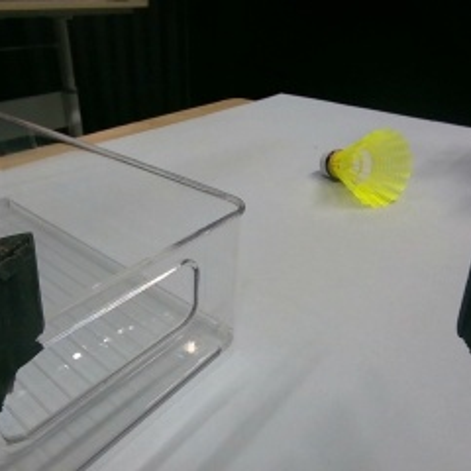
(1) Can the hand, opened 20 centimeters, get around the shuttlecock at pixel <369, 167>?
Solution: Yes.
